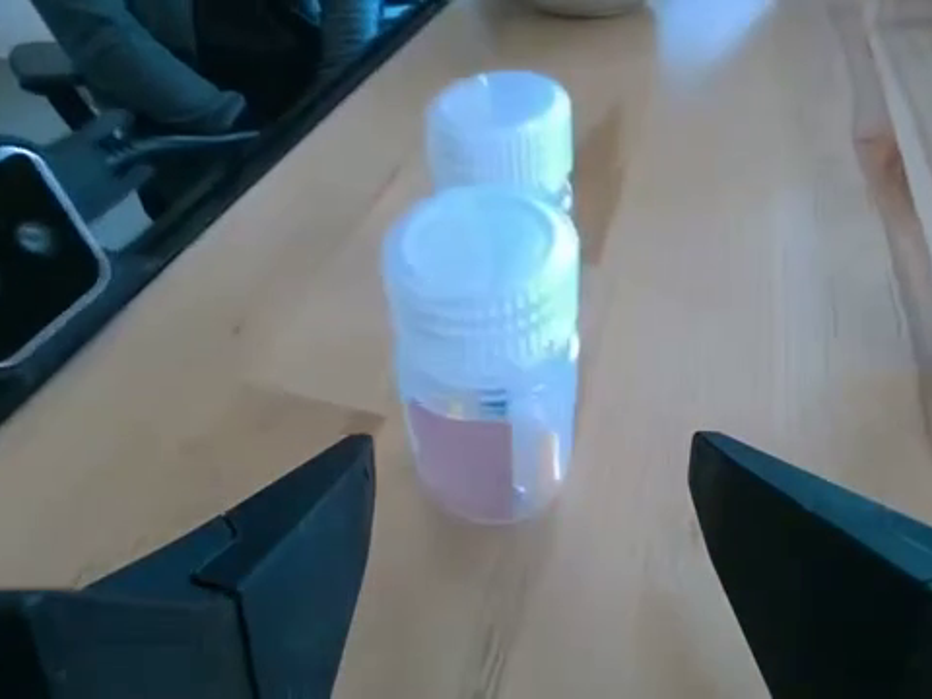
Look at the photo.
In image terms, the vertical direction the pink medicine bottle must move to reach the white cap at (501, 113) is up.
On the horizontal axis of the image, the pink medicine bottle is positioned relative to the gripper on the left.
